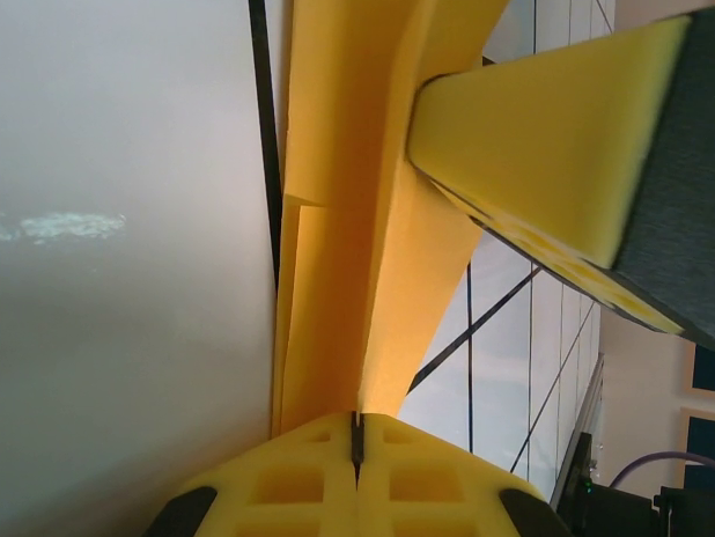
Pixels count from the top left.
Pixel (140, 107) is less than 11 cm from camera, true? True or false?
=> true
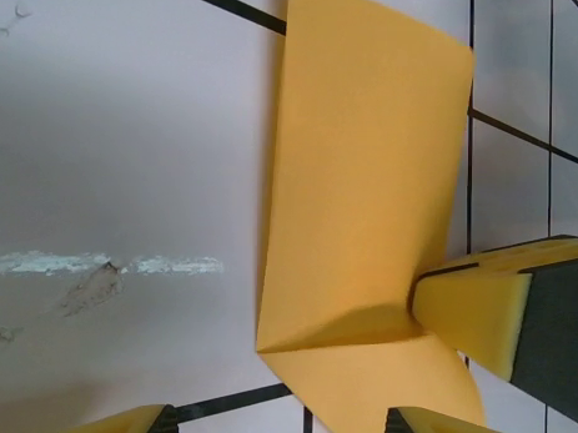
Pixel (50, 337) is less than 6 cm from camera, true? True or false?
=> false
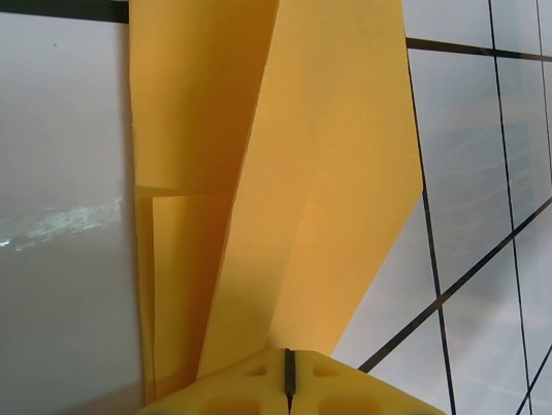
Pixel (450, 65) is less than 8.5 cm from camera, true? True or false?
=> false
